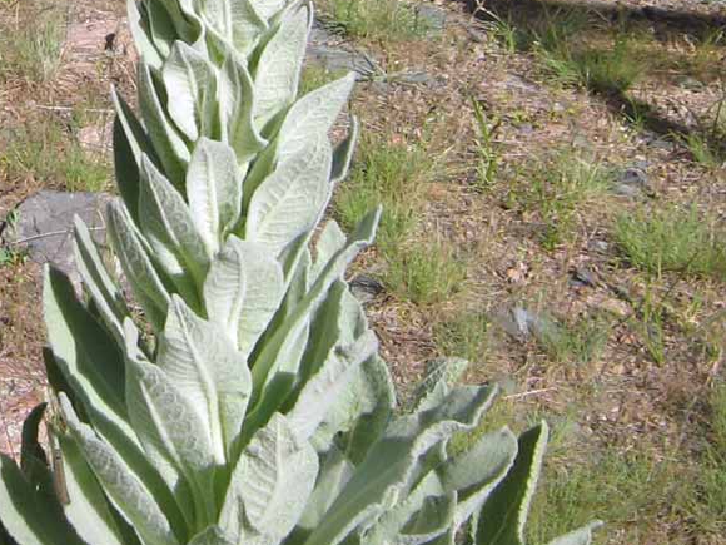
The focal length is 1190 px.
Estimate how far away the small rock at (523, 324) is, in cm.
335.2
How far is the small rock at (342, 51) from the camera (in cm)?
454.3
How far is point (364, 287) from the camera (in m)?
3.44
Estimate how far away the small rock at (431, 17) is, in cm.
498.4
